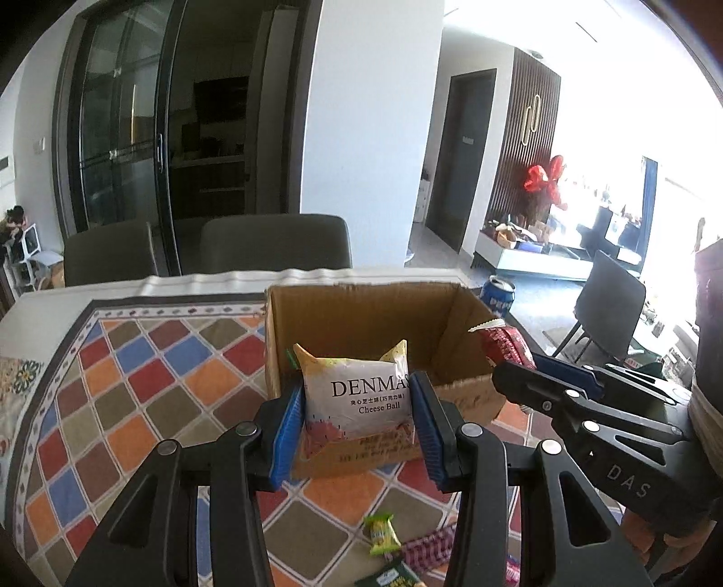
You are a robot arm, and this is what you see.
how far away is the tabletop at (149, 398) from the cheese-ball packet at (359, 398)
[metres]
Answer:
0.36 metres.
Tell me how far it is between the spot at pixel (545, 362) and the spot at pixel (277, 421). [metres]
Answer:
0.14 metres.
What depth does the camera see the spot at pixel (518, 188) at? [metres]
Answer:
2.17 metres.
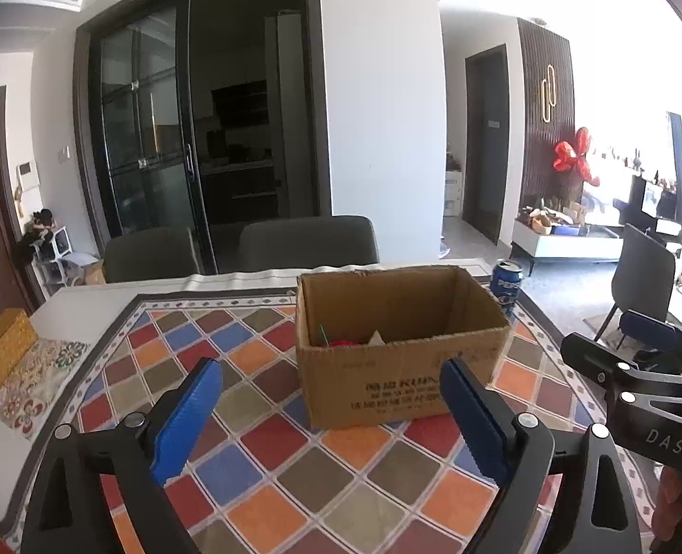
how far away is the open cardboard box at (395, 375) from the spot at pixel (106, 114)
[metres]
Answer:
2.05 metres.
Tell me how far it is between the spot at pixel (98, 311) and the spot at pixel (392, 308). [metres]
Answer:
0.75 metres.
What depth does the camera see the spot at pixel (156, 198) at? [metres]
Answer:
1.46 metres.
